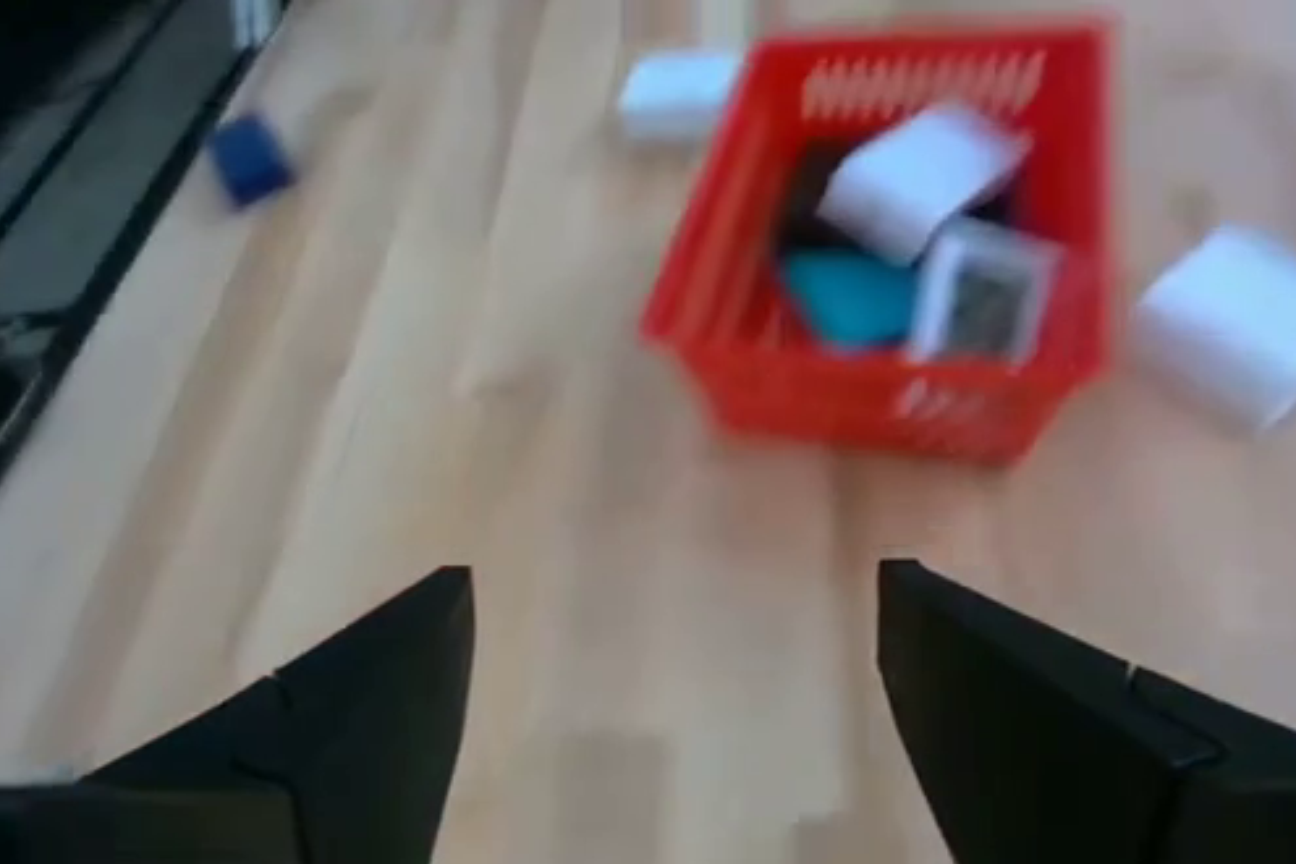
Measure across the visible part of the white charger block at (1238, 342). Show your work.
Real size ~ 4.6 cm
Opposite edges: (1205, 397), (1294, 252)
Apparent size = sqrt((1294 - 1205)**2 + (397 - 252)**2) = 170 px
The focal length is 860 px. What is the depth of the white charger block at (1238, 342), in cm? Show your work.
Distance = focal length * real size / apparent size = 860 * 4.6 / 170 = 23.3 cm
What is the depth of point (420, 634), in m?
0.085
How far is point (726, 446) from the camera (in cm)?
27.2
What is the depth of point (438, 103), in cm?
44.2
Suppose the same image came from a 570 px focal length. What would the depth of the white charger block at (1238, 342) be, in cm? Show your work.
Distance = focal length * real size / apparent size = 570 * 4.6 / 170 = 15.4 cm
